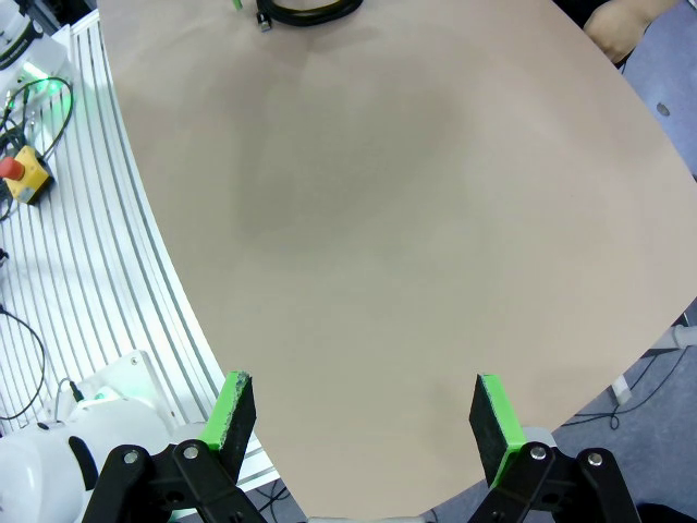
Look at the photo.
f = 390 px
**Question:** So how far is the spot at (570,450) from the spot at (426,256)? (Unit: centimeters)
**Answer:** about 118.9 centimeters

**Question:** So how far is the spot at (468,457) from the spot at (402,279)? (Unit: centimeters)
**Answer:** about 17.7 centimeters

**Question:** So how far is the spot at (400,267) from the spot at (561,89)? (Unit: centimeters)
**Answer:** about 29.6 centimeters

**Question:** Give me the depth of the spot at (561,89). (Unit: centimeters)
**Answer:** about 39.0 centimeters

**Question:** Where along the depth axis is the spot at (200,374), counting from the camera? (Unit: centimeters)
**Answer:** about 49.3 centimeters

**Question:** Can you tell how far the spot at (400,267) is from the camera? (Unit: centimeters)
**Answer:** about 35.9 centimeters

